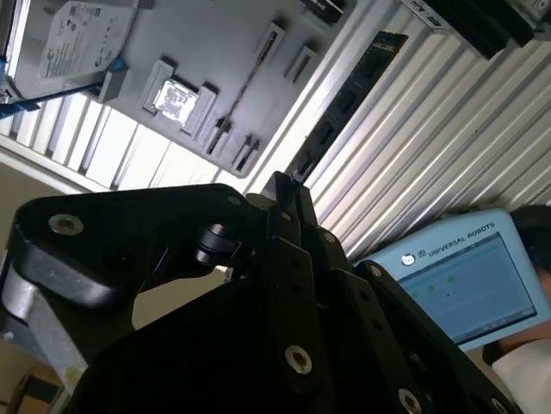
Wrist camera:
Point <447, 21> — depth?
It's 205 millimeters away.

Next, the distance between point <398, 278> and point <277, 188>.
Best guess: 337 millimeters.

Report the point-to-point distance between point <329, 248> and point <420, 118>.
304 millimeters

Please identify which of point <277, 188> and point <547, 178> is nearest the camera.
point <277, 188>

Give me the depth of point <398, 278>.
425 millimeters, roughly.

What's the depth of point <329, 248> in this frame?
Somewhere near 115 millimeters.

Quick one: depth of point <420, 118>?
About 363 millimeters from the camera.

